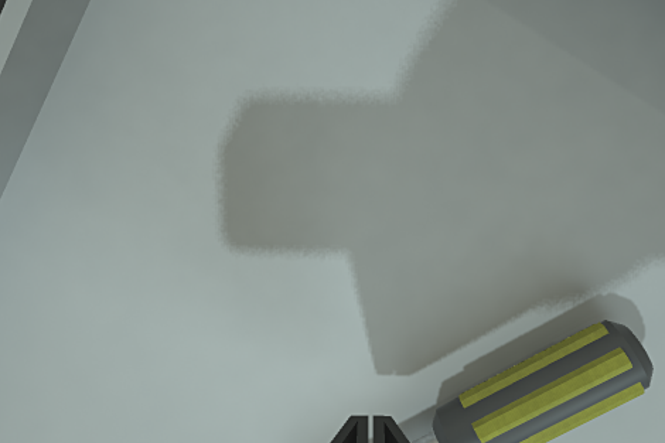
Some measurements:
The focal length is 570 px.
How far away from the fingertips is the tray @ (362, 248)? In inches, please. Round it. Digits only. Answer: 2
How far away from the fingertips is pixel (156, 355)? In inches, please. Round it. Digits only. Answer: 3
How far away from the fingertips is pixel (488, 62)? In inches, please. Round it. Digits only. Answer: 4
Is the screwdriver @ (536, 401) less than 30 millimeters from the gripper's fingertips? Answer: no
